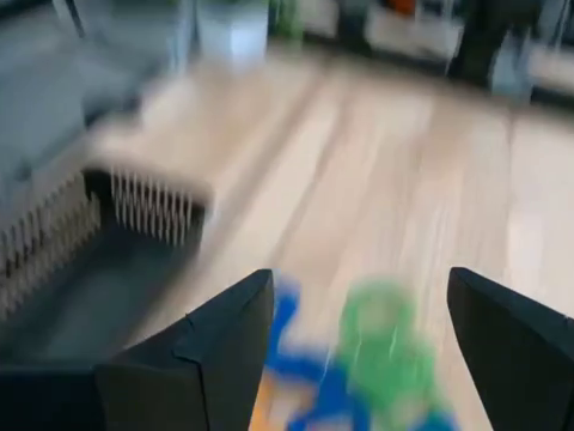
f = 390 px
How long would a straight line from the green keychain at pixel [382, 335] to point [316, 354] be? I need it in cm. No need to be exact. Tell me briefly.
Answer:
The distance is about 5 cm.
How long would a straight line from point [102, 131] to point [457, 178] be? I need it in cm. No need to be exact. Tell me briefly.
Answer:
The distance is about 37 cm.
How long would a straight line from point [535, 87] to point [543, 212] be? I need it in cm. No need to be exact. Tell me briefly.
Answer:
The distance is about 22 cm.
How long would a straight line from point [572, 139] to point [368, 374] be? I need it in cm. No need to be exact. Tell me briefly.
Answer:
The distance is about 42 cm.
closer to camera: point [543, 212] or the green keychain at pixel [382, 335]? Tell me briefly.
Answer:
The green keychain at pixel [382, 335] is closer to the camera.
